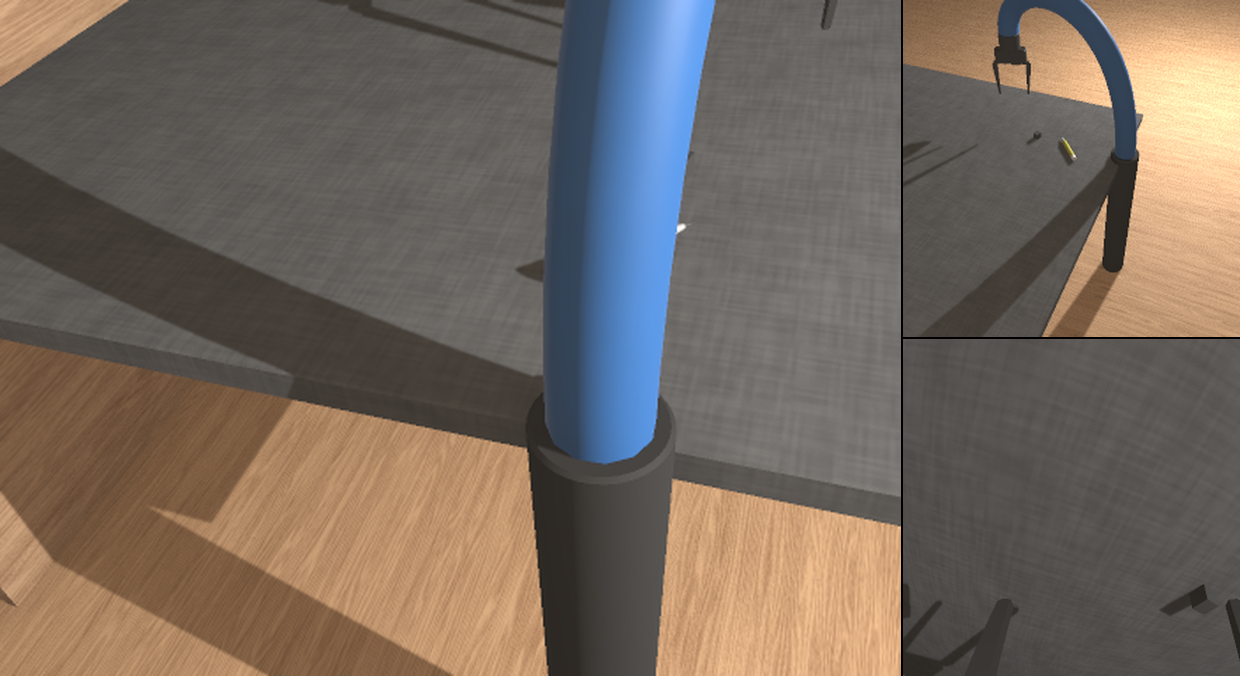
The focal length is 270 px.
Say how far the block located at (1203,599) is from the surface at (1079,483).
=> approximately 6 inches
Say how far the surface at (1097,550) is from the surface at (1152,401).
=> approximately 5 inches
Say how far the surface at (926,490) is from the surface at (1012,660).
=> approximately 13 inches
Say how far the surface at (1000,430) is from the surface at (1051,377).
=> approximately 2 inches
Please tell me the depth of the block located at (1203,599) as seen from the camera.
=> approximately 8 inches
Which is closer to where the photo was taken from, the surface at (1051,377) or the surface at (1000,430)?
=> the surface at (1051,377)
